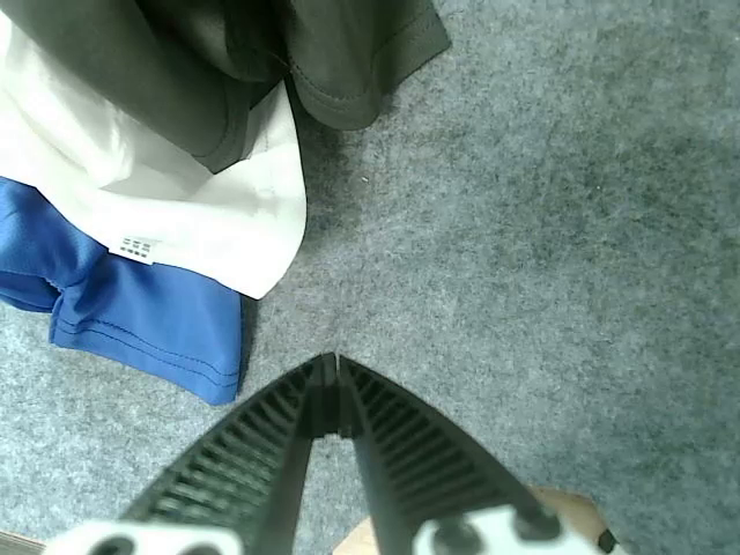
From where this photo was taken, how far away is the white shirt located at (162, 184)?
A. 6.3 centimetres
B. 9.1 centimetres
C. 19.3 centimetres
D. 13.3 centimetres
C

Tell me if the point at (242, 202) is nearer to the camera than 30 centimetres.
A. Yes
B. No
A

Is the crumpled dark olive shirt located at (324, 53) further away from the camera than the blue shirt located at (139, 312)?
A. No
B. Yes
A

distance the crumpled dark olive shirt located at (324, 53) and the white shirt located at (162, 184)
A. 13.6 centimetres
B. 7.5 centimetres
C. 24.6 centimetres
B

